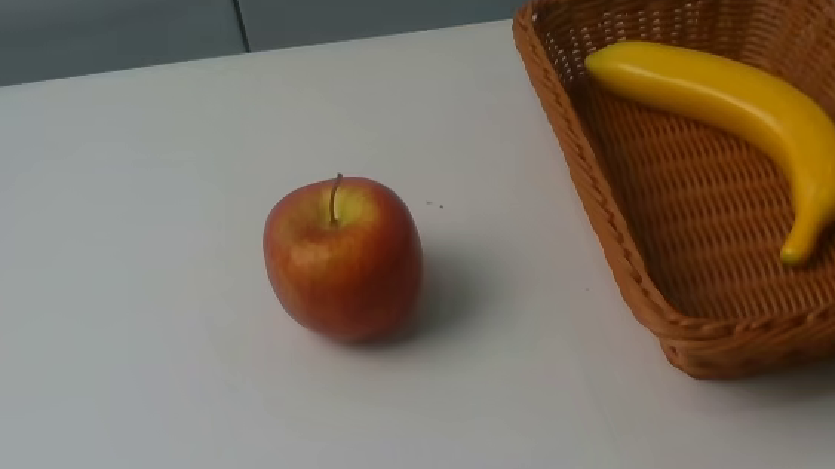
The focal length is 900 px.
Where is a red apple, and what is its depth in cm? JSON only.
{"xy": [343, 257], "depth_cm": 41.3}
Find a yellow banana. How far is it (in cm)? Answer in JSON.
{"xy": [742, 109], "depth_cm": 51.4}
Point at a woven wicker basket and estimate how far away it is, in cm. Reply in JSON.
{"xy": [712, 342], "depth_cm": 38.0}
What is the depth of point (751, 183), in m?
0.512
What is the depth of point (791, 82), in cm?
55.3
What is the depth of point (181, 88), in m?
0.598
